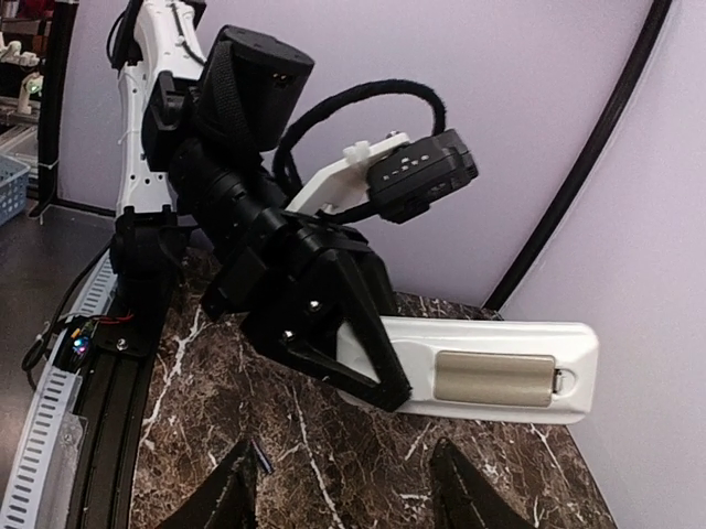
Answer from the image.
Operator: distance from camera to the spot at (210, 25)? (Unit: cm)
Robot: 46.4 cm.
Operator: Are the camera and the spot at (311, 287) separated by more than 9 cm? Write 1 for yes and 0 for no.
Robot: 1
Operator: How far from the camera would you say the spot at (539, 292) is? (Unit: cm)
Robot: 78.9 cm.
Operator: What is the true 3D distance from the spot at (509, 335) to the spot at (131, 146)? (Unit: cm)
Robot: 41.9 cm.
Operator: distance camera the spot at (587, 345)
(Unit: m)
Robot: 0.140 m.
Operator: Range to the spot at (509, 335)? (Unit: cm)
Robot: 15.7 cm.
